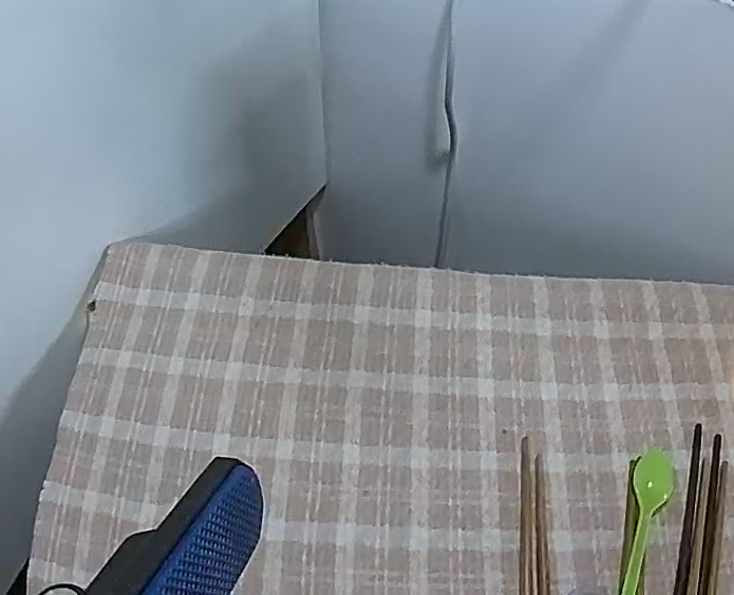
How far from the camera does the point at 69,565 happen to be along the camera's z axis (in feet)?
1.04

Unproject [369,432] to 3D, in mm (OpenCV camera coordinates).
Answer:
(0, 76, 368)

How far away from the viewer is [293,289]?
429 mm

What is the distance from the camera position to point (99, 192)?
1.346ft

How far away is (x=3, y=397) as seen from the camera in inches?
15.38

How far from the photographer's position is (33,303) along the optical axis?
0.39m

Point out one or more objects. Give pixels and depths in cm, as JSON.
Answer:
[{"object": "checked cloth", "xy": [331, 379], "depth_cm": 39.0}, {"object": "slim green plastic spoon", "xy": [632, 591], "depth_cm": 29.1}]

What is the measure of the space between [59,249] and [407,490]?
267 millimetres

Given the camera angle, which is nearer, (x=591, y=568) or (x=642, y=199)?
(x=591, y=568)

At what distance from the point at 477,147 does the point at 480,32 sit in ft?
0.36

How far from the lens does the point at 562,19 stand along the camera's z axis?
1.380ft

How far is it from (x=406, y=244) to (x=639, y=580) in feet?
1.50

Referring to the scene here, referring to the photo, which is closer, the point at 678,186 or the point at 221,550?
the point at 221,550

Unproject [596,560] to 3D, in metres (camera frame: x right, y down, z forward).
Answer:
(0.117, 0.143, 0.313)

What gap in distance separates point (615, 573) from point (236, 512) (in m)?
0.28

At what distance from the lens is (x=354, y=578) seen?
0.32m

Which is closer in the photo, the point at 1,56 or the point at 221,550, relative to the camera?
the point at 221,550

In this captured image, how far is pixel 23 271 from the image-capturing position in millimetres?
373
